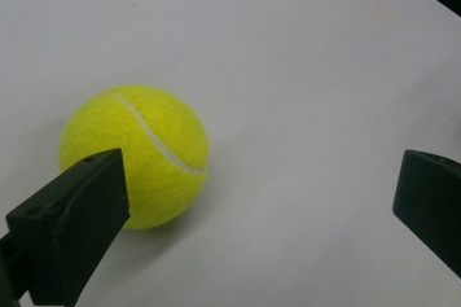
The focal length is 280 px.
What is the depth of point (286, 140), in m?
0.206
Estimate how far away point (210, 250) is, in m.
0.157
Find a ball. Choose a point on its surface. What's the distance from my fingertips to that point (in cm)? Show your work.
Where the fingertips would meet: pixel (255, 160), depth ≈ 11.2 cm
Ball: pixel (134, 119), depth ≈ 11.0 cm
Ahead = object depth - fingertip depth = 11.0 - 11.2 = -0.2 cm
Right of the fingertips ≈ -4.8 cm
Down from the fingertips ≈ -1.6 cm
Straight-line distance = sqrt(ahead^2 + right^2 + down^2) = sqrt((-0.2)^2 + (-4.8)^2 + (-1.6)^2) = 5.1 cm
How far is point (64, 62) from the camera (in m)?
0.191
